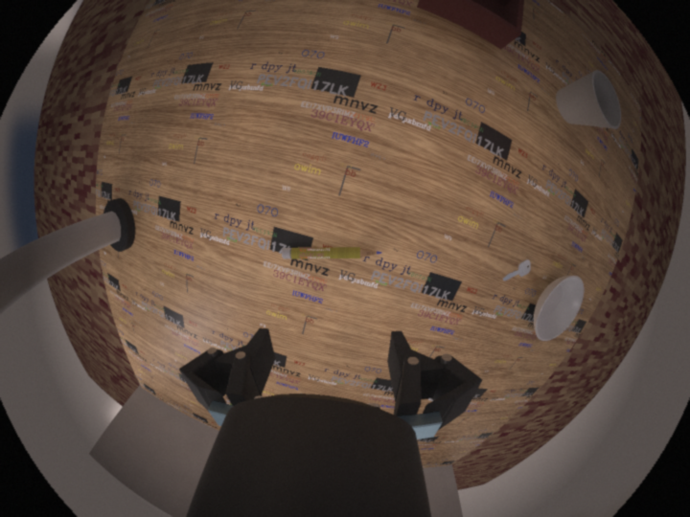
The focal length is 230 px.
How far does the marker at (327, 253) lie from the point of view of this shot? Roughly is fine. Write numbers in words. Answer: Ten inches.
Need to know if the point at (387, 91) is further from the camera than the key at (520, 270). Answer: No.
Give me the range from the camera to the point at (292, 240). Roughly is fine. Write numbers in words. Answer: Ten inches.
